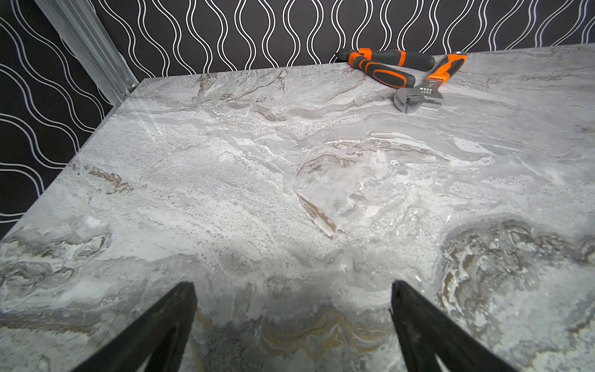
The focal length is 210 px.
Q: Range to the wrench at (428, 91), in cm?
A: ~28.5 centimetres
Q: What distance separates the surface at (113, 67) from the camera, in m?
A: ~0.338 metres
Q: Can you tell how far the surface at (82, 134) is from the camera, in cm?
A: ~29.0 centimetres
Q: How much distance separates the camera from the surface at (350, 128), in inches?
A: ~10.2 inches
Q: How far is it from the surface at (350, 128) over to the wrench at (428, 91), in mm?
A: ~128 millimetres
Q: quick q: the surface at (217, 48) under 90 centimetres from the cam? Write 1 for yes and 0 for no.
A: 1
